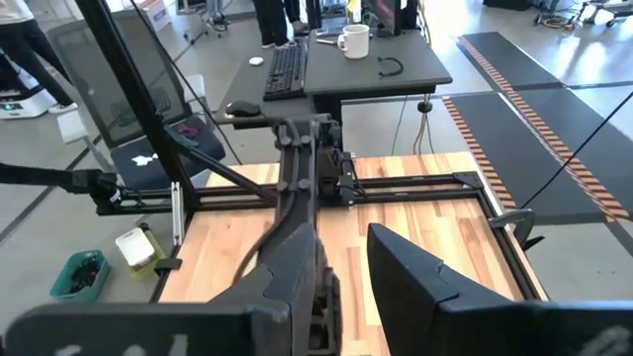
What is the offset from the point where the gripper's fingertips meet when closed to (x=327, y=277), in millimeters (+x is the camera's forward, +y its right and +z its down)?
(185, 3, 69)

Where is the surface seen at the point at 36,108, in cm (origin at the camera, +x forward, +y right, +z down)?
(342.9, -296.6, -77.8)

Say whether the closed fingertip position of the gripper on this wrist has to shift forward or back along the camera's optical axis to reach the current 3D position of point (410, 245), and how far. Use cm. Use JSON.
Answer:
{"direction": "back", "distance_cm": 2.2}

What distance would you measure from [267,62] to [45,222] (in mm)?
1967

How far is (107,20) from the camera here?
534mm

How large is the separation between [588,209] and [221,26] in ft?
16.19

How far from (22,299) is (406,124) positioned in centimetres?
268.6

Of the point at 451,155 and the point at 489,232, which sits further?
the point at 451,155

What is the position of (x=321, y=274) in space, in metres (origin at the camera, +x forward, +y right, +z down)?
(0.287, 0.008, 0.083)

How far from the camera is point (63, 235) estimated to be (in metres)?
2.05

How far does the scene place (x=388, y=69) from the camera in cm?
106.1

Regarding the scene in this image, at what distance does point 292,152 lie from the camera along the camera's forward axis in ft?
1.25

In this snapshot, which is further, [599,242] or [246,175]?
[599,242]

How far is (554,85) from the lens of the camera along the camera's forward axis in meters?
2.90

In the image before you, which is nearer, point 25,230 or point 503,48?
point 25,230

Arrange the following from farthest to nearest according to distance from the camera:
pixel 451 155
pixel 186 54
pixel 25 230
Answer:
pixel 186 54 > pixel 25 230 > pixel 451 155

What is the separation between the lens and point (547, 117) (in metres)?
2.54

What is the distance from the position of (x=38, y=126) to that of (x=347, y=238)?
3949 mm

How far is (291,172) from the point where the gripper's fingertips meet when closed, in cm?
26.1

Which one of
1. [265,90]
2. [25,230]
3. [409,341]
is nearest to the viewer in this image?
[409,341]

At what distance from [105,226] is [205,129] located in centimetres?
99.7

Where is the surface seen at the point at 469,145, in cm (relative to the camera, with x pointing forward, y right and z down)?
(236.8, 114.6, -25.8)

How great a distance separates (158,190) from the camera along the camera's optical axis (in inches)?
35.73

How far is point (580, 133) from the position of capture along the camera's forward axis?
2347 mm

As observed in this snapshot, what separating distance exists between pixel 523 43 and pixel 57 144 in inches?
197.50

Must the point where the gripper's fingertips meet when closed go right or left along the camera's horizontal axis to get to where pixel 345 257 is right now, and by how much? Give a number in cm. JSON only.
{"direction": "right", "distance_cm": 6.0}

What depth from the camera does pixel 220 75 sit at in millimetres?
3608
